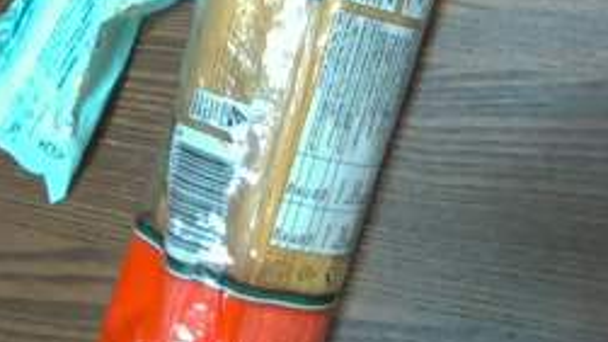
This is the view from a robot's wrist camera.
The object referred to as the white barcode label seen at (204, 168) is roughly 4.3 cm long.
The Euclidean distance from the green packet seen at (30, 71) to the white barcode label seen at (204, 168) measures 9.2 cm.
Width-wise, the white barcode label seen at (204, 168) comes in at 2.2 cm.
